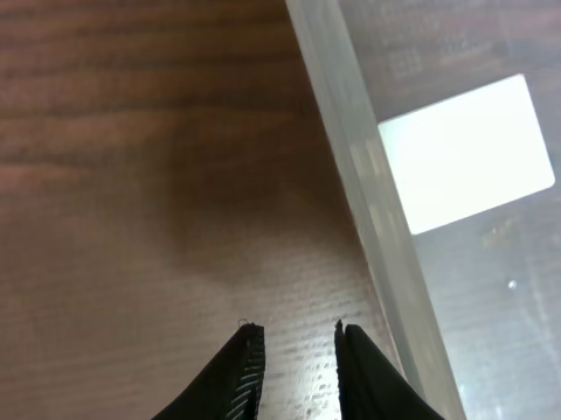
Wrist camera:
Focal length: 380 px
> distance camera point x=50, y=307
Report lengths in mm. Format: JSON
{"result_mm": 153}
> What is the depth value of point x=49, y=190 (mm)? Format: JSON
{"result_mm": 150}
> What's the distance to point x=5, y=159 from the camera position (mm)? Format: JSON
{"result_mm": 149}
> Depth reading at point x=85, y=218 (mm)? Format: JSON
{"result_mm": 150}
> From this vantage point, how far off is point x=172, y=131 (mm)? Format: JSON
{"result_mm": 148}
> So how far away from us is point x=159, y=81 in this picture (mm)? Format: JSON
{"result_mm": 147}
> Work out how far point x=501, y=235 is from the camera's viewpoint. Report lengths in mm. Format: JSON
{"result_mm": 148}
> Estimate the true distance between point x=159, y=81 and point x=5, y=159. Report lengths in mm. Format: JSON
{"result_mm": 67}
